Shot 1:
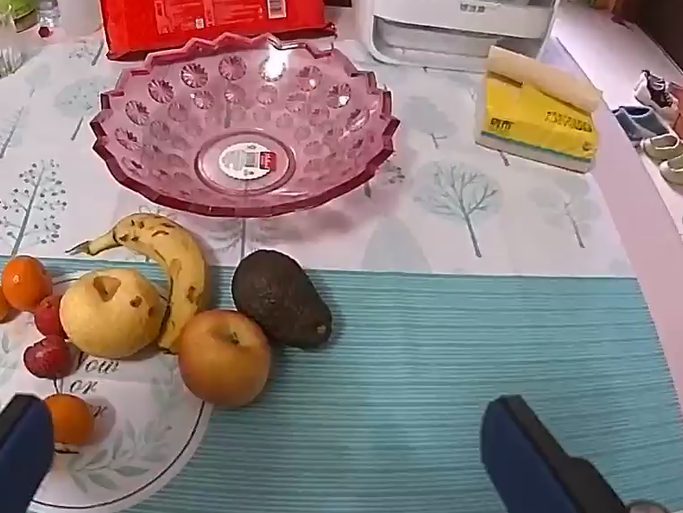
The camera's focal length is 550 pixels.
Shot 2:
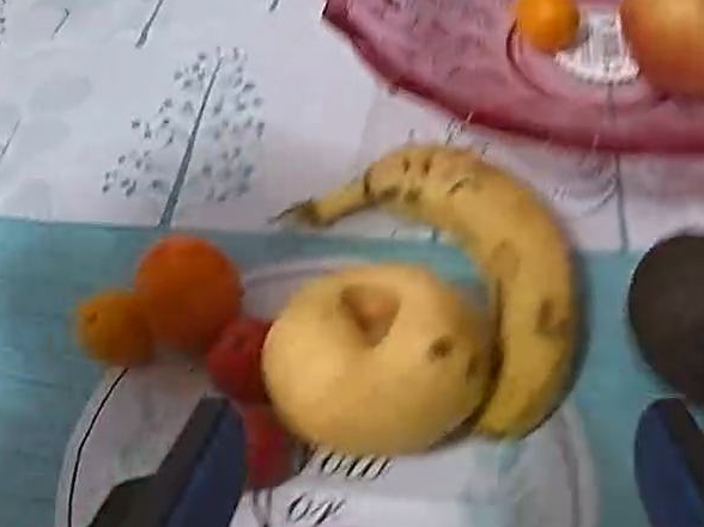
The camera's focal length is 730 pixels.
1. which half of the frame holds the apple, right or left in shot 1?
left
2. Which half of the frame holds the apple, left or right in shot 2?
right
